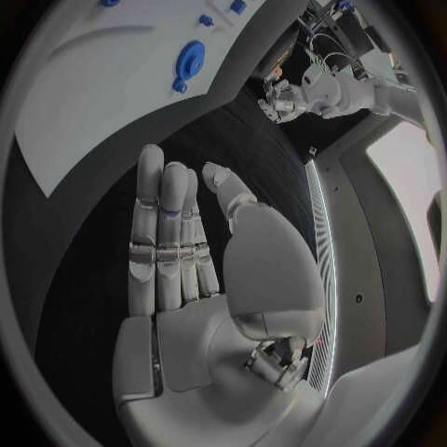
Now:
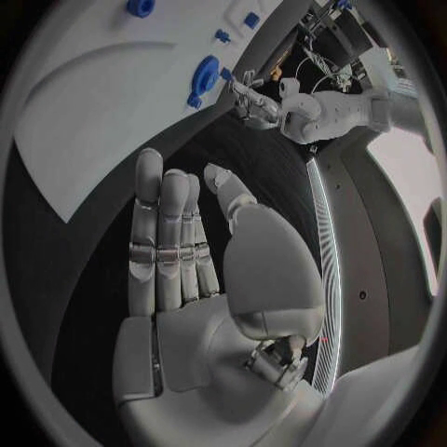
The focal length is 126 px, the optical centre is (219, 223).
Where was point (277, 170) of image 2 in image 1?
[275, 170]
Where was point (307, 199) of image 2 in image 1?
[305, 200]
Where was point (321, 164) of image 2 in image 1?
[320, 166]
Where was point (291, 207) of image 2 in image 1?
[288, 207]
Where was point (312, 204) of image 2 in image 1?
[310, 205]
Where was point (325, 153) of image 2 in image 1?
[324, 155]
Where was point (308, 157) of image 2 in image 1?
[307, 159]
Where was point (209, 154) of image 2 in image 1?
[203, 148]
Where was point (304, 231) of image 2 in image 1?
[303, 232]
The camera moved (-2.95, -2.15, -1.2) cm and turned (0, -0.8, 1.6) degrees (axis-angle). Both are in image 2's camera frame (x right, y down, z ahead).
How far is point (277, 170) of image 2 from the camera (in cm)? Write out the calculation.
Match in image 1: (275, 170)
Lens distortion: too large to triangulate
Depth ≈ 137.8 cm
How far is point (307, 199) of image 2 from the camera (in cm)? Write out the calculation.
Match in image 1: (305, 200)
Lens distortion: too large to triangulate
Depth ≈ 169.9 cm
